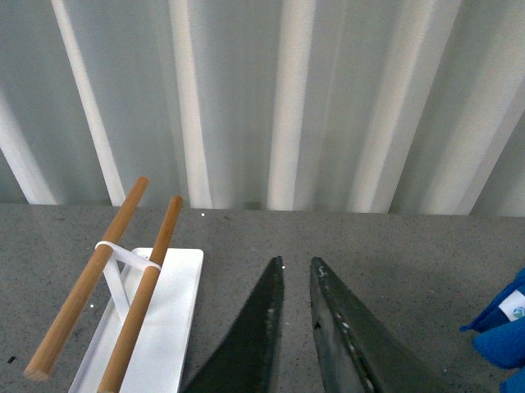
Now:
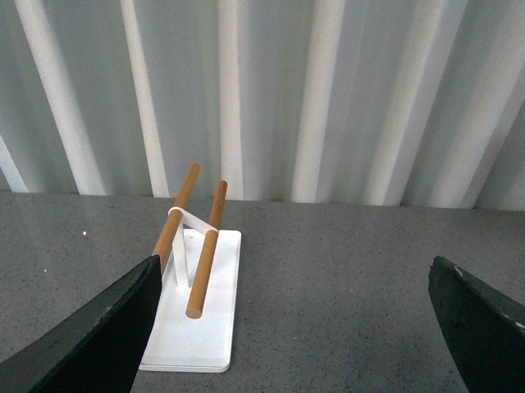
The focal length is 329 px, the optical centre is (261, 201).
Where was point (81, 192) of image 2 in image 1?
[30, 201]
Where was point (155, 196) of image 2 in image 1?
[113, 204]
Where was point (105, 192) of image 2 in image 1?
[55, 201]
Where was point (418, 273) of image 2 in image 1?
[405, 301]
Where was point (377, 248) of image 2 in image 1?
[360, 268]
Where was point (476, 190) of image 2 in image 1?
[473, 195]
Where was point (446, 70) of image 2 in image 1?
[443, 59]
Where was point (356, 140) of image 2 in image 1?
[339, 140]
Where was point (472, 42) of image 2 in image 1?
[473, 27]
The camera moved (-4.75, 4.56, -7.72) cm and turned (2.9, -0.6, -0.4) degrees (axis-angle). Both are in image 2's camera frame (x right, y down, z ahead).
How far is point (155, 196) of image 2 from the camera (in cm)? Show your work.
Same point in image 1: (113, 204)
Lens distortion: small
With the camera's turn undone = (113, 204) rotated by (-2.9, 0.6, 0.4) degrees = (117, 220)
Parallax in x = 117 − 155 = -38 px
Pixels from centre = 117 − 261 = -144 px
Depth = (focal length × move right − pixels from centre × move ahead) / parallax = (329 × (-4.75) − (-144) × (-7.72)) / (-38) = (-1562.75 − 1111.68) / (-38) = -2674.43 / (-38) = 70.4 cm
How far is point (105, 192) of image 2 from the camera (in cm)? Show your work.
Same point in image 1: (55, 201)
Lens distortion: small
With the camera's turn undone = (55, 201) rotated by (-2.9, 0.6, 0.4) degrees = (59, 216)
Parallax in x = 59 − 105 = -46 px
Pixels from centre = 59 − 261 = -202 px
Depth = (focal length × move right − pixels from centre × move ahead) / parallax = (329 × (-4.75) − (-202) × (-7.72)) / (-46) = (-1562.75 − 1559.44) / (-46) = -3122.19 / (-46) = 67.9 cm
